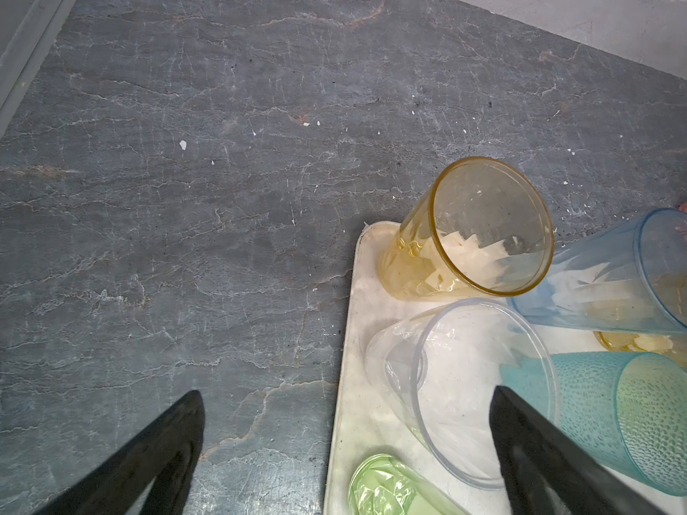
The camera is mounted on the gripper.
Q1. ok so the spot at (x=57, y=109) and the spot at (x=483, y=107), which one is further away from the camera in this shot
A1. The spot at (x=483, y=107).

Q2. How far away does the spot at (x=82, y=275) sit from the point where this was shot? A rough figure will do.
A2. Roughly 0.25 m.

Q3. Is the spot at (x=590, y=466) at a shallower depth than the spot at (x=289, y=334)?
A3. Yep.

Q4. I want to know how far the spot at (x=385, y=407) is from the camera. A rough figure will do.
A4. Roughly 0.27 m.

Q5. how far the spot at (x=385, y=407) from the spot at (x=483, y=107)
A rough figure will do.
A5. Roughly 0.37 m.

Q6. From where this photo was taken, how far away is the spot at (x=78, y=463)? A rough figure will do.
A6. Roughly 0.22 m.

